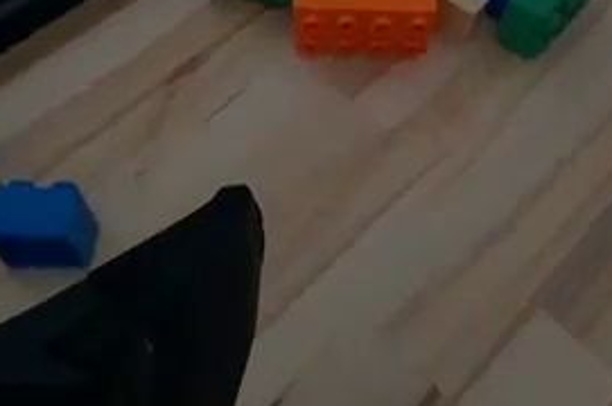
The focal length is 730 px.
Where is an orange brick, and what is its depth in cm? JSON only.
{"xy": [362, 14], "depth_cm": 32.6}
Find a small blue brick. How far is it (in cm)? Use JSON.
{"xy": [37, 219], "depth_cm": 25.8}
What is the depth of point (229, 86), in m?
0.335
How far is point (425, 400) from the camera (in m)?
0.267
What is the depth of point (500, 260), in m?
0.299
